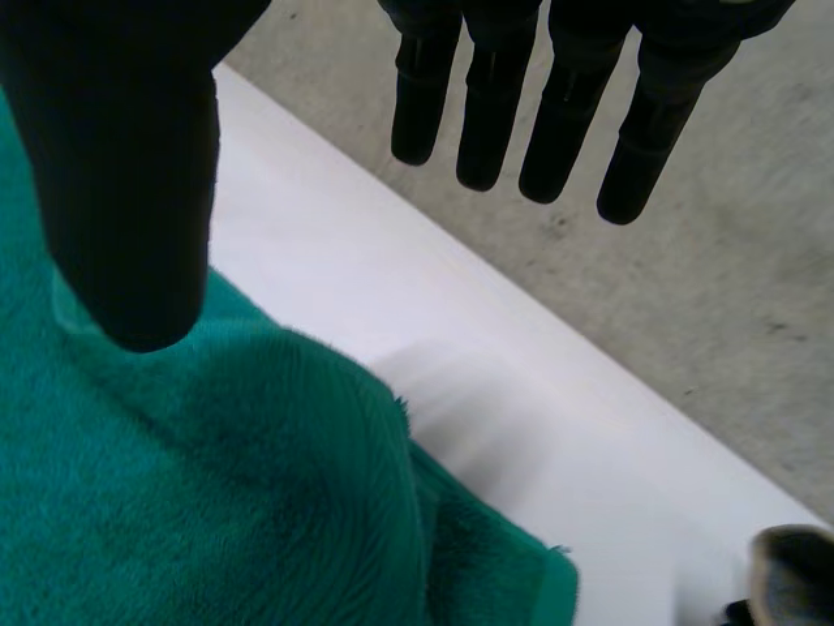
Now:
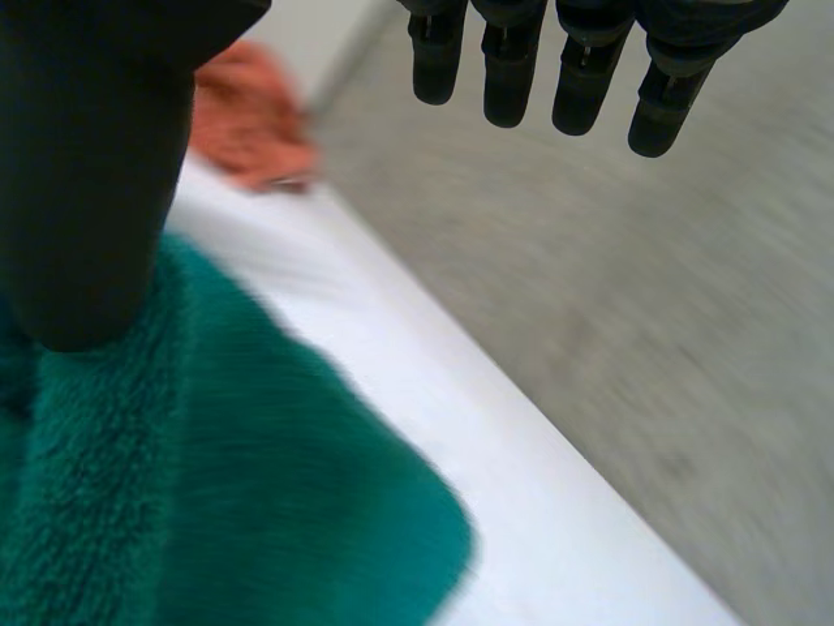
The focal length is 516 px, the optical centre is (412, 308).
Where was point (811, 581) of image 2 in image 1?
[671, 272]
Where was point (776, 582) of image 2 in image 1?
[641, 286]
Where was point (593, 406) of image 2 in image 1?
[442, 169]
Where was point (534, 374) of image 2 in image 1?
[381, 158]
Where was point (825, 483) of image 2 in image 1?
[672, 165]
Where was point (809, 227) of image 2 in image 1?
out of view
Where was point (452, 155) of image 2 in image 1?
out of view
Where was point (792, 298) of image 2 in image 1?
out of view
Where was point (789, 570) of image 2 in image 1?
[650, 270]
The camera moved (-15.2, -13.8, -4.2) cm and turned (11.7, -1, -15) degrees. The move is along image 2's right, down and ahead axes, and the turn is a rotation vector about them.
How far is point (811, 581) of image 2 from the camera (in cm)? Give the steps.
In image 1: (671, 272)
Lens distortion: small
Corrected for the turn = (671, 272) rotated by (-11.7, 1, 15) degrees = (674, 449)
Parallax in x = 674 − 811 = -137 px
Pixels from centre = 674 − 412 = 262 px
Depth = (focal length × move right − pixels from centre × move ahead) ÷ parallax = (516 × (-15.2) − 262 × (-4.2)) ÷ (-137) = (-7843.2 − (-1100.4)) ÷ (-137) = -6742.8 ÷ (-137) = 49.2 cm
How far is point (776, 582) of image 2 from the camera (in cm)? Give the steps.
In image 1: (641, 286)
Lens distortion: small
Corrected for the turn = (641, 286) rotated by (-11.7, 1, 15) degrees = (641, 455)
Parallax in x = 641 − 776 = -135 px
Pixels from centre = 641 − 412 = 229 px
Depth = (focal length × move right − pixels from centre × move ahead) ÷ parallax = (516 × (-15.2) − 229 × (-4.2)) ÷ (-135) = (-7843.2 − (-961.8)) ÷ (-135) = -6881.4 ÷ (-135) = 51.0 cm
